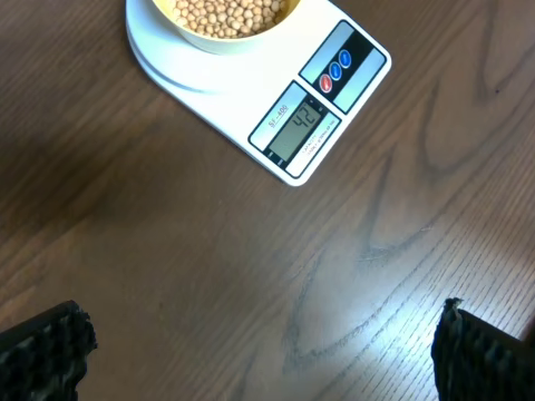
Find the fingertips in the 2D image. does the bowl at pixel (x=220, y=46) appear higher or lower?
higher

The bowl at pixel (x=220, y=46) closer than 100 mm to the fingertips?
no

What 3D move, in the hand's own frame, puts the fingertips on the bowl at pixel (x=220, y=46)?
left by 33 mm, up by 58 mm and forward by 214 mm

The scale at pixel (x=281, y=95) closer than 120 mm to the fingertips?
no

